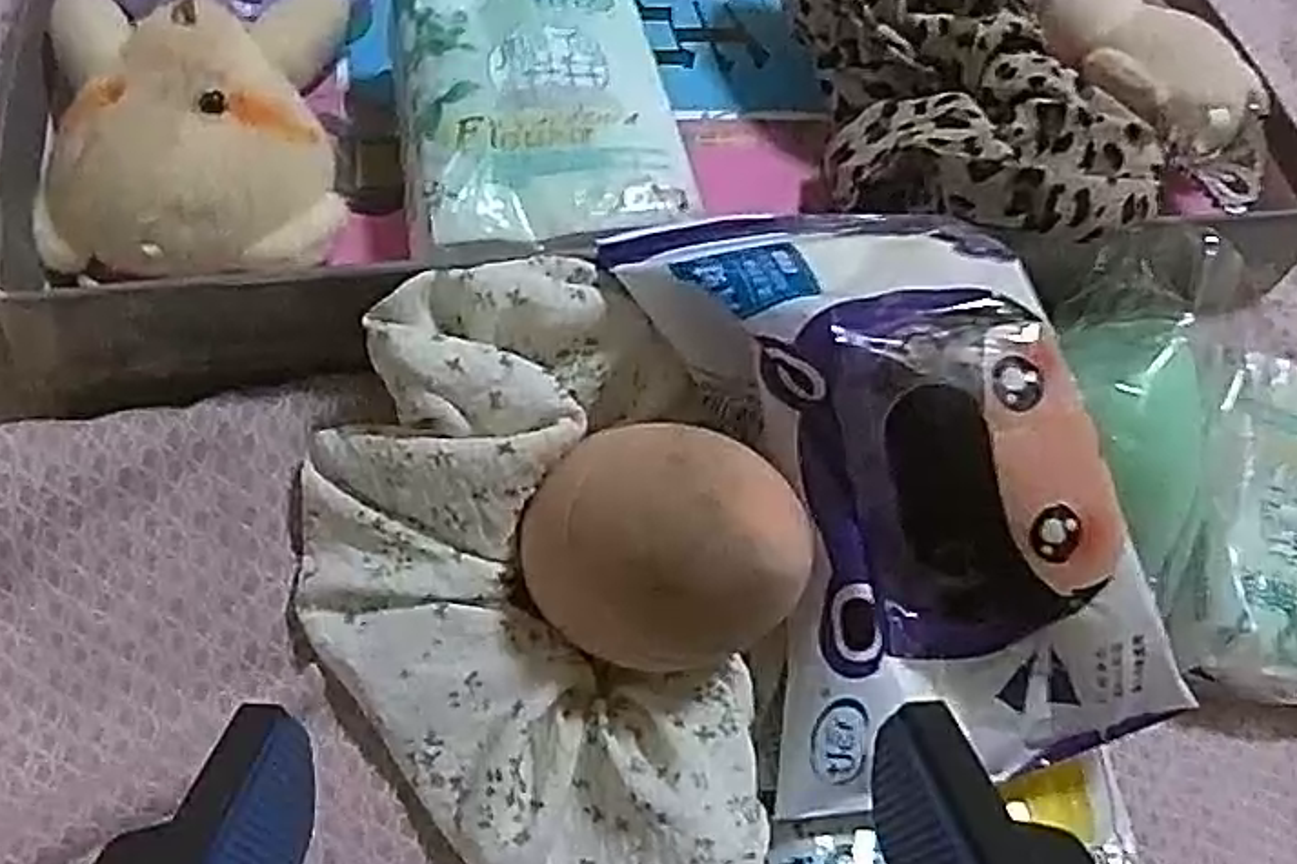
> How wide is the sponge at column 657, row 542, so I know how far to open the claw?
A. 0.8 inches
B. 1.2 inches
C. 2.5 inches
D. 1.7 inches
D
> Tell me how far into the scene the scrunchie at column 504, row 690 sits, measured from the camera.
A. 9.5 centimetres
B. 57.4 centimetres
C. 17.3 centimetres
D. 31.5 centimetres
C
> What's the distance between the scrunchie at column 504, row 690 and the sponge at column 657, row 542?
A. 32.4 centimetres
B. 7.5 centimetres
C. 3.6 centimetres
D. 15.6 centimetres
C
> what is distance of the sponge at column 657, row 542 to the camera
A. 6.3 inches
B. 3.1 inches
A
